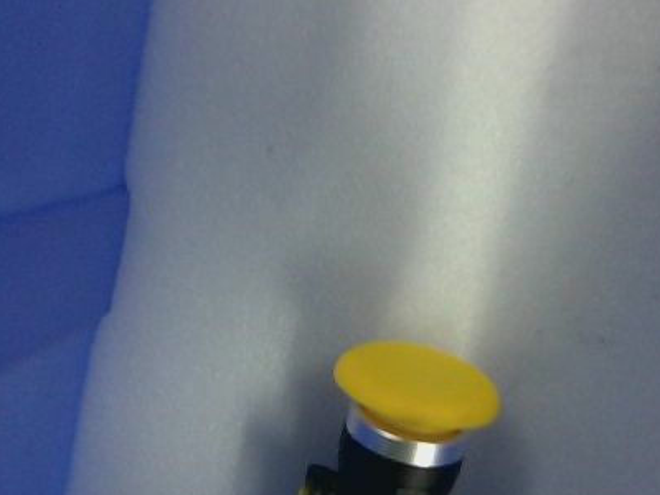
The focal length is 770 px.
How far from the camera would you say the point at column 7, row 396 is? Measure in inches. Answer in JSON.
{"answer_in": 6.9}
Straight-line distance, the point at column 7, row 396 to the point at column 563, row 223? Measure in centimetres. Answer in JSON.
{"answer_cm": 14.1}
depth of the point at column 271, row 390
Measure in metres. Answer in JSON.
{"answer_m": 0.212}
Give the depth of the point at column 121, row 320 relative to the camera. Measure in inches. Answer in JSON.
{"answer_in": 8.4}
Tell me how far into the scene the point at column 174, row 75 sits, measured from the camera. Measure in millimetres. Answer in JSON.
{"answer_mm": 202}
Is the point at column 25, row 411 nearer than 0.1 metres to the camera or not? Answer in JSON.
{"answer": false}
